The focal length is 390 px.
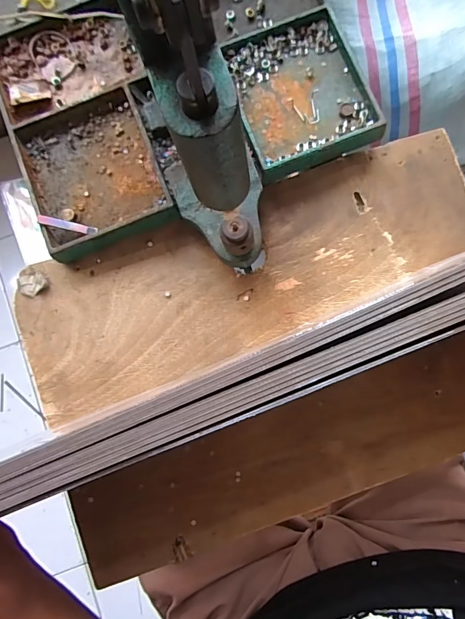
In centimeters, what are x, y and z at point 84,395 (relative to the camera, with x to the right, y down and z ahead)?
(-14.6, 8.9, 40.2)

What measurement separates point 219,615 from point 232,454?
199 millimetres

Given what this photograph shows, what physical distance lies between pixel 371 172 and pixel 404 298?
0.21 meters

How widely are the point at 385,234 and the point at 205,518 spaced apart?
338 mm

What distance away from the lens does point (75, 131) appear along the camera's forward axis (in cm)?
46.0

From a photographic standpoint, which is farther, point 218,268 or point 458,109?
point 458,109

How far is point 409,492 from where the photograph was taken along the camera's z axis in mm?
411

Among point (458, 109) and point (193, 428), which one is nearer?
point (193, 428)

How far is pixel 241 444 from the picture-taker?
37.7 cm

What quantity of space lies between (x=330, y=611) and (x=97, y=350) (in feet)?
1.15

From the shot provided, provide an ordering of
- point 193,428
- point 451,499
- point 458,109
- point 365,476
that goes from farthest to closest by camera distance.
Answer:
point 458,109, point 451,499, point 365,476, point 193,428

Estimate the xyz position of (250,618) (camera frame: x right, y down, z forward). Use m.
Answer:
(0.019, 0.335, 0.390)

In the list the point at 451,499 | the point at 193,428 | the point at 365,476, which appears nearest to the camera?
the point at 193,428

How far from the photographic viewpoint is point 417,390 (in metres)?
0.37

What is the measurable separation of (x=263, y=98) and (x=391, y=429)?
0.36 meters

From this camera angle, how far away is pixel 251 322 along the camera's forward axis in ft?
1.31

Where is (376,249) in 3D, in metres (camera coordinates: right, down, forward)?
(0.149, -0.059, 0.402)

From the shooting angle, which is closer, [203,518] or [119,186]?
[203,518]

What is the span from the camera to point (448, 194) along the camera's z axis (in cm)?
41.8

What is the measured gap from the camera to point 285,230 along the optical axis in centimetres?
41.7

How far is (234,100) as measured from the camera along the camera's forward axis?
217 mm

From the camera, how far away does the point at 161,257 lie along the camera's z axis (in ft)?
1.41

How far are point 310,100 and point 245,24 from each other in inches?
4.60
